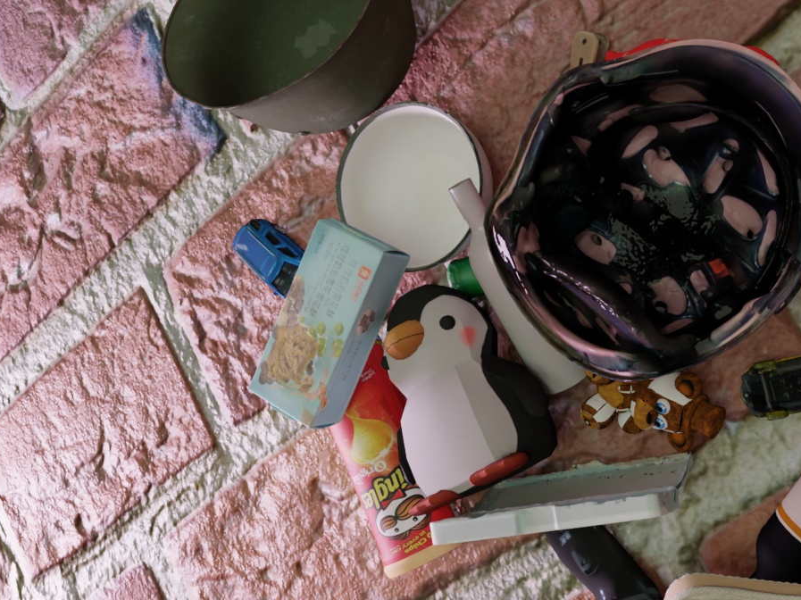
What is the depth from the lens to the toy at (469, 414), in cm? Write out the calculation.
Edge pixels: (432, 285), (473, 494)
True size across the line of sight ≈ 18.8 cm
Apparent size = sqrt((473 - 432)^2 + (494 - 285)^2) = 213 px
Focal length ≈ 820 px
Depth = focal length * true size / apparent size = 820 * 18.8 / 213 = 72.4 cm
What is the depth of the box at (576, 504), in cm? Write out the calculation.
Edge pixels: (430, 523), (681, 490)
True size across the line of sight ≈ 21.0 cm
Apparent size = sqrt((681 - 430)^2 + (523 - 490)^2) = 253 px
Depth = focal length * true size / apparent size = 820 * 21.0 / 253 = 68.1 cm
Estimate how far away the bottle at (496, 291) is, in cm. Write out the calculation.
Edge pixels: (450, 188), (568, 389)
True size across the line of sight ≈ 20.0 cm
Apparent size = sqrt((568 - 450)^2 + (389 - 188)^2) = 233 px
Depth = focal length * true size / apparent size = 820 * 20.0 / 233 = 70.4 cm
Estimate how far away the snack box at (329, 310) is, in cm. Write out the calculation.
Edge pixels: (365, 233), (289, 418)
True size across the line of sight ≈ 17.8 cm
Apparent size = sqrt((365 - 289)^2 + (418 - 233)^2) = 200 px
Depth = focal length * true size / apparent size = 820 * 17.8 / 200 = 73.0 cm
